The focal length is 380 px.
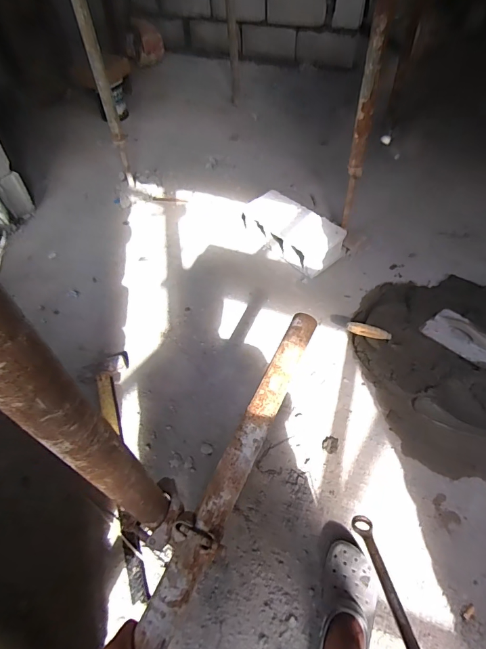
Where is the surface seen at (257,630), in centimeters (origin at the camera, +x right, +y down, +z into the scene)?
(3.1, 66.1, 82.5)

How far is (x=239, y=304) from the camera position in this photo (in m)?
1.378

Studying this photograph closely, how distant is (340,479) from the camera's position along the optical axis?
3.321 feet

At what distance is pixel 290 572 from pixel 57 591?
53.2 centimetres

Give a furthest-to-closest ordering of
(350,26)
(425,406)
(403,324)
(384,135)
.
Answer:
(350,26) > (384,135) > (403,324) > (425,406)

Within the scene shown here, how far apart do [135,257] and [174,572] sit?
49.64 inches

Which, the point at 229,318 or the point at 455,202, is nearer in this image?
the point at 229,318

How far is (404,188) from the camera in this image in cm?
170.8

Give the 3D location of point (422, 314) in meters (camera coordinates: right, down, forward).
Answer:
(0.596, -0.033, 1.272)

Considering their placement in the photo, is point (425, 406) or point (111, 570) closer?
point (111, 570)

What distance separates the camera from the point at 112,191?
69.94 inches

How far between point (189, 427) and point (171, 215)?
1002mm

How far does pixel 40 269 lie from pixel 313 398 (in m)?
1.170

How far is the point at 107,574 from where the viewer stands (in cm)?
88.9

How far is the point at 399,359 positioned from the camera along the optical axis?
1.181 m

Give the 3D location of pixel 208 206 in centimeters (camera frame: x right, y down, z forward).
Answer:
(-15.3, -52.8, 170.6)

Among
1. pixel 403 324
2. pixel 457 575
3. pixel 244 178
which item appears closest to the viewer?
pixel 457 575

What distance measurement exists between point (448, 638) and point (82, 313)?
4.407ft

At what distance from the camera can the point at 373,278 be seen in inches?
56.20

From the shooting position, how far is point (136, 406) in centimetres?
116.0

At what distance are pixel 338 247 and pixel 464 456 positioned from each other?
31.20 inches

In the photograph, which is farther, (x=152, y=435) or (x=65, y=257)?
(x=65, y=257)

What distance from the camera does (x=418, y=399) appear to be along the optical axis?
1105 millimetres
